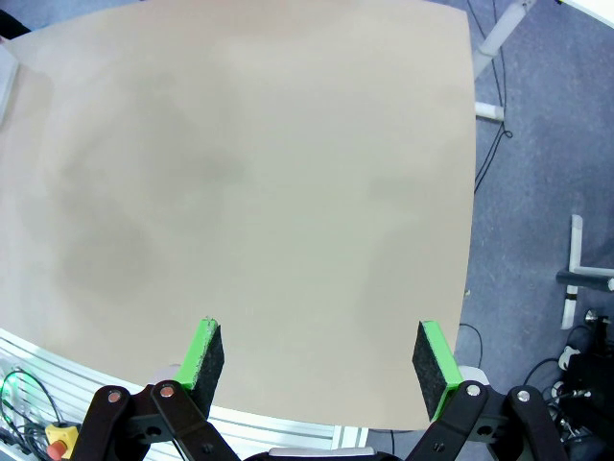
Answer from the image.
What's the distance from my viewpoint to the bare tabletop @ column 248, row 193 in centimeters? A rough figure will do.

42 cm

